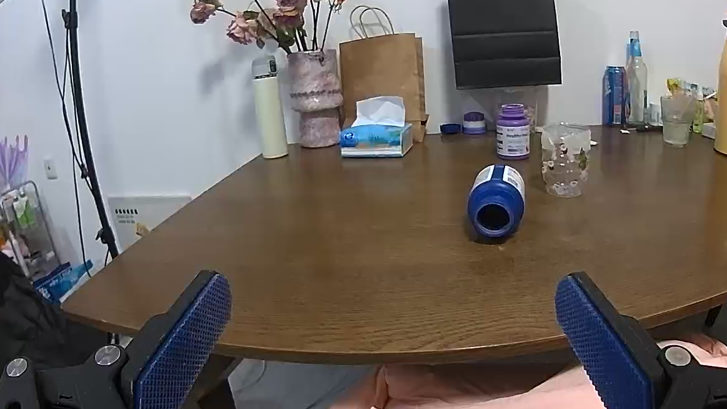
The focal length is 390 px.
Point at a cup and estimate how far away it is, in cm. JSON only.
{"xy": [677, 109], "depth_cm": 66.5}
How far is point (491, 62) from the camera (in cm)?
84.4
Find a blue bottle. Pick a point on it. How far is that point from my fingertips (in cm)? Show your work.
Where the fingertips would meet: pixel (391, 262), depth ~ 13.1 cm
Blue bottle: pixel (496, 199), depth ~ 38.2 cm
Forward = object depth - fingertip depth = 38.2 - 13.1 = 25.1 cm
Right of the fingertips ~ 10.7 cm
Down from the fingertips ~ 0.4 cm
Distance = sqrt(forward**2 + right**2 + down**2) = sqrt(25.1**2 + 10.7**2 + 0.4**2) = 27.3 cm
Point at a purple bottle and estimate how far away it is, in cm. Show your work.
Pixel: (514, 126)
Edges: (513, 104), (513, 158)
Apparent size = 158 - 104 = 54 px
Real size ~ 10.1 cm
Distance = focal length * real size / apparent size = 390 * 10.1 / 54 = 72.9 cm
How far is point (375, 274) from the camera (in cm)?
35.8
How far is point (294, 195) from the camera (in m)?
0.607
